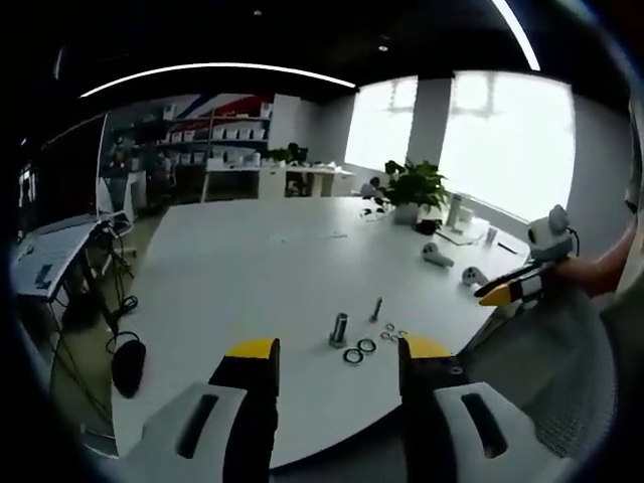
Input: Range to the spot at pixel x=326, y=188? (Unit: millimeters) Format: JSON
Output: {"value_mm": 3755}
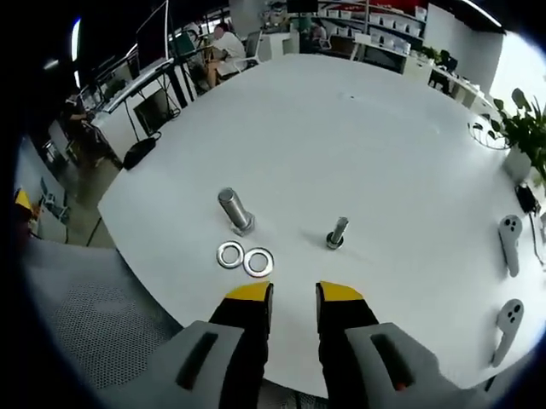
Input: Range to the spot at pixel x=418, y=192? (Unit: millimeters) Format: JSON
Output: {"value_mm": 237}
